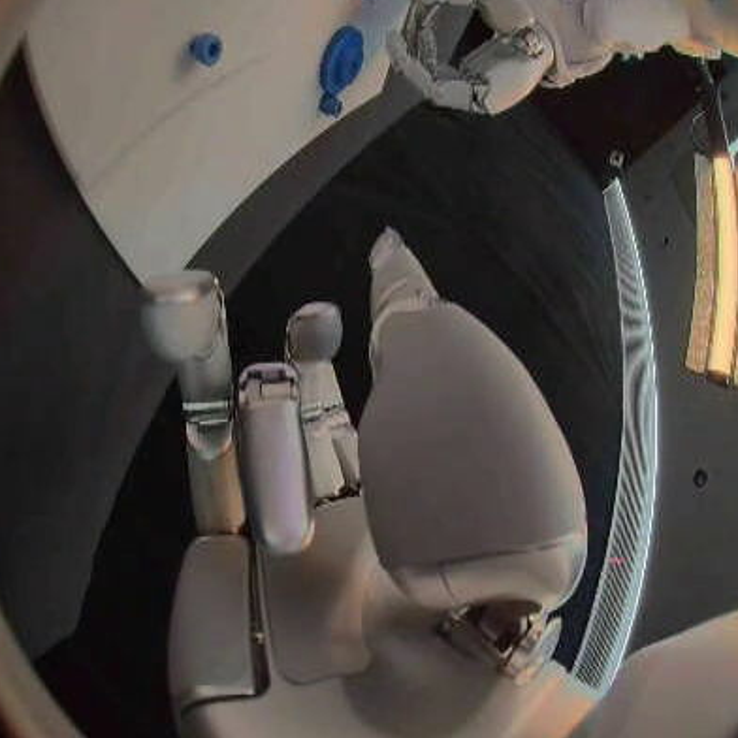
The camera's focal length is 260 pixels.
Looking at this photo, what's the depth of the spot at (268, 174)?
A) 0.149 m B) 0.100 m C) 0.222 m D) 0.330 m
C) 0.222 m
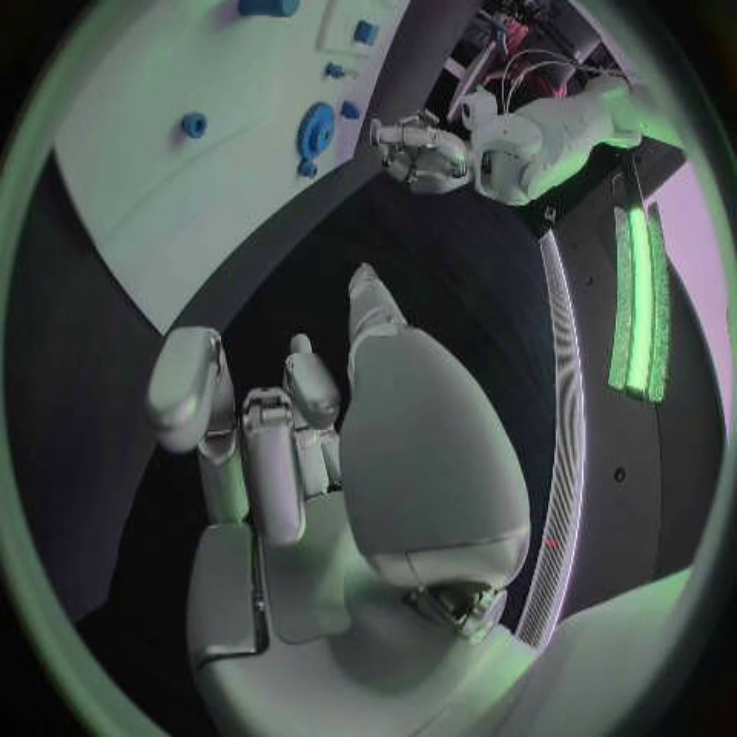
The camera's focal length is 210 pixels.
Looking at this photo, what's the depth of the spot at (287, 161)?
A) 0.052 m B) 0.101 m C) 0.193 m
C) 0.193 m
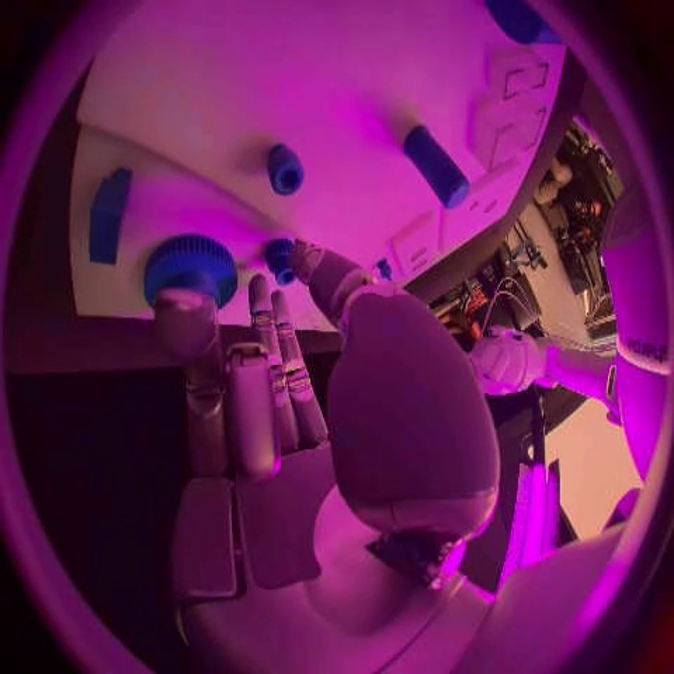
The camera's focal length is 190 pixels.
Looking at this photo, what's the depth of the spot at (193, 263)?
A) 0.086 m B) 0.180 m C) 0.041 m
A) 0.086 m
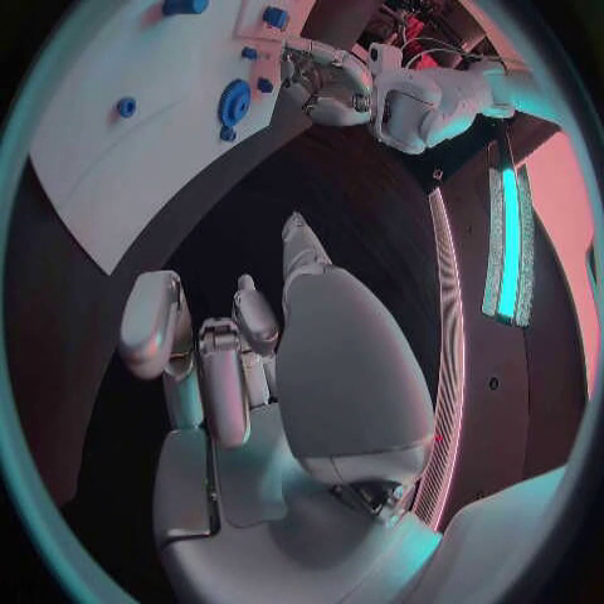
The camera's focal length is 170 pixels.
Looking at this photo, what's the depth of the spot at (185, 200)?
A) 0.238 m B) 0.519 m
A) 0.238 m
